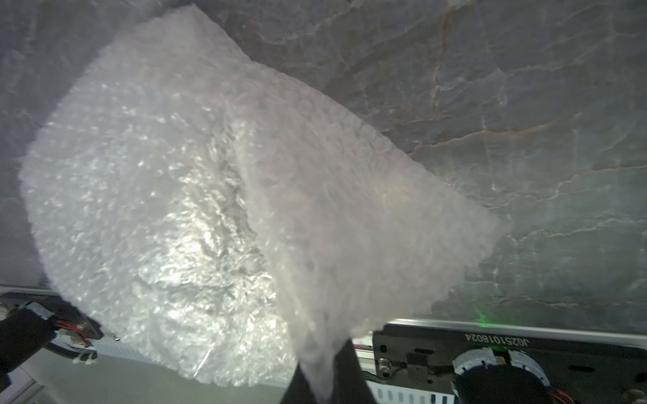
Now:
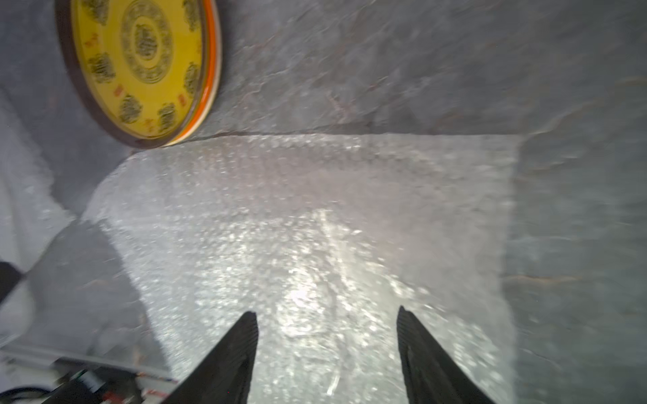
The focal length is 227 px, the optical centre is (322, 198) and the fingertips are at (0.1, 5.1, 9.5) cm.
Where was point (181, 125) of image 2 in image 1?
out of view
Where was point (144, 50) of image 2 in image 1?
out of view
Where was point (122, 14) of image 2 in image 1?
out of view
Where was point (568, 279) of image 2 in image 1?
[542, 128]
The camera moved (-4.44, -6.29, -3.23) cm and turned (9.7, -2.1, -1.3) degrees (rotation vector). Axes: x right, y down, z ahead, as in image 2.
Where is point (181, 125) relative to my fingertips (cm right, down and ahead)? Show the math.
Match in image 1: out of view, so can't triangulate
Depth by eye ≈ 17.7 cm
Right of the camera ≈ -11.0 cm
Down from the camera ≈ -5.3 cm
Offset = (right, down, depth) - fingertips = (-11.0, -5.3, 17.7) - (0.1, 5.1, 9.5) = (-11.1, -10.4, 8.2) cm
If I closed now, would that point be between the fingertips? no
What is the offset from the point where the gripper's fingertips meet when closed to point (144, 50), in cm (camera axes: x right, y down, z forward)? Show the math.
Match in image 1: out of view, so can't triangulate
Depth by eye ≈ 17.7 cm
Right of the camera ≈ -13.9 cm
Down from the camera ≈ -10.8 cm
Offset = (right, down, depth) - fingertips = (-13.9, -10.8, 17.7) - (0.1, 5.1, 9.5) = (-14.0, -15.9, 8.2) cm
If I closed now, would that point be between the fingertips? no
